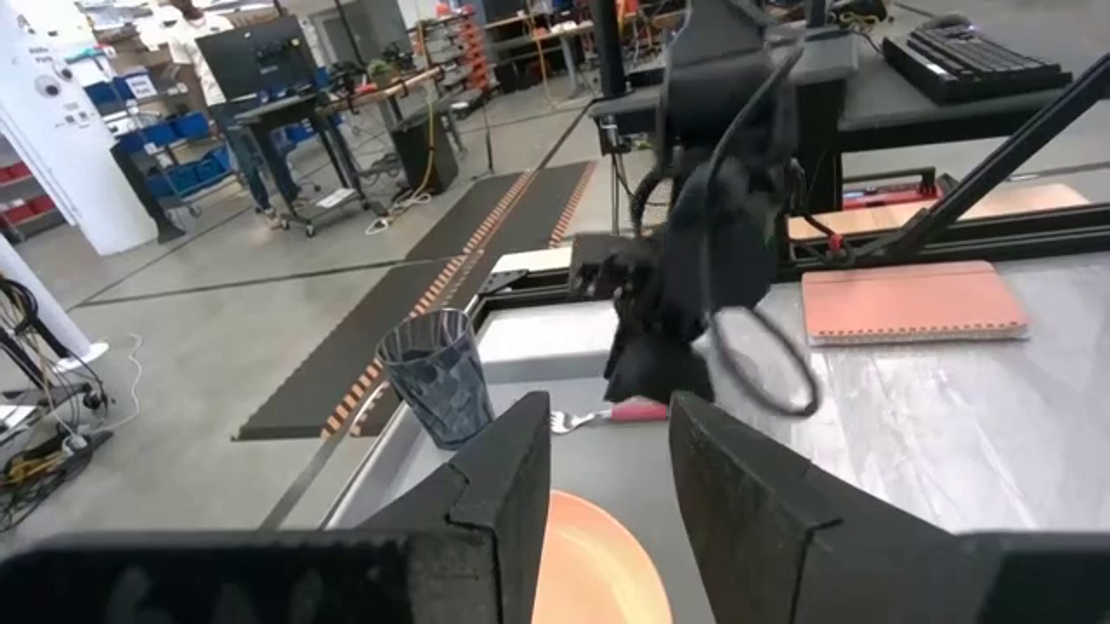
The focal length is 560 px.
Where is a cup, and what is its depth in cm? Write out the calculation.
Position in the image: (441, 378)
Opposite edges: (406, 399), (477, 356)
Apparent span = √((477 − 406)² + (399 − 356)²) = 83 px
True span ≈ 7.3 cm
Depth = focal length × true span / apparent span = 560 × 7.3 / 83 = 49.3 cm
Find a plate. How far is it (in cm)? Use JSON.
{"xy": [599, 586], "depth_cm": 38.2}
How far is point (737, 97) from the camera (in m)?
0.35
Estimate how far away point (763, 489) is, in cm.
6.7
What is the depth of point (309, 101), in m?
3.84
